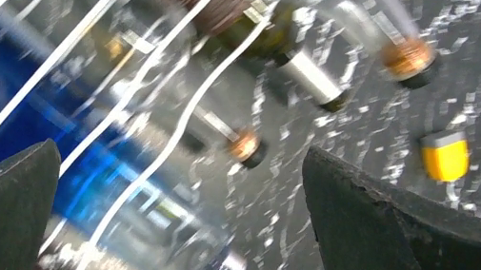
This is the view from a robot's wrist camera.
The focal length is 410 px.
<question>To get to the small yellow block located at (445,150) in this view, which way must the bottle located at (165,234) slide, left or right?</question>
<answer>right</answer>
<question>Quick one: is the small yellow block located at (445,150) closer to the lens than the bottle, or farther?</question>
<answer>farther</answer>
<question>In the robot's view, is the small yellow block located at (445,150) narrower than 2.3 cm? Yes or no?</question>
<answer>no</answer>
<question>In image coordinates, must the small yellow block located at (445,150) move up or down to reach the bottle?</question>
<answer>down</answer>
